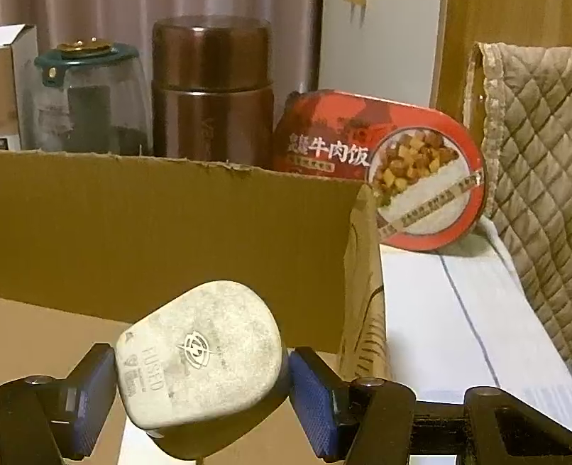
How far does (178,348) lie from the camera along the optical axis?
131mm

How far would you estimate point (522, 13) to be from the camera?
522 mm

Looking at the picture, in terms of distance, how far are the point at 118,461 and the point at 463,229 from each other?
13.66 inches

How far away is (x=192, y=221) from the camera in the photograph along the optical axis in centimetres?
31.8

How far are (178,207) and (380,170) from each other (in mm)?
228

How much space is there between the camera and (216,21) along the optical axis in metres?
0.439

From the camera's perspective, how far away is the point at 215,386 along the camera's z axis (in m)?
0.123

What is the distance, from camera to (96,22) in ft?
4.193

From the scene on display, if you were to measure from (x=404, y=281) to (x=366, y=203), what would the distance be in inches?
7.43

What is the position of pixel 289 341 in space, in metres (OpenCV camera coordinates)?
(0.003, 0.074, 0.354)

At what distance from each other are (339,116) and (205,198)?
21.8 cm

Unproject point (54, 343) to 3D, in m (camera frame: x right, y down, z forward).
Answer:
(-0.159, 0.078, 0.336)

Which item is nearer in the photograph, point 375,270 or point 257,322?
point 257,322

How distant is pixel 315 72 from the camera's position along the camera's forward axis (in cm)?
133.7

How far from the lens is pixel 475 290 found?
1.438 feet

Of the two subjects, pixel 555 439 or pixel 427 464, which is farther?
pixel 427 464

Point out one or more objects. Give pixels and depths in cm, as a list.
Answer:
- white fused plug (205,368): 12.7 cm

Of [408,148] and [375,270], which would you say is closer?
[375,270]
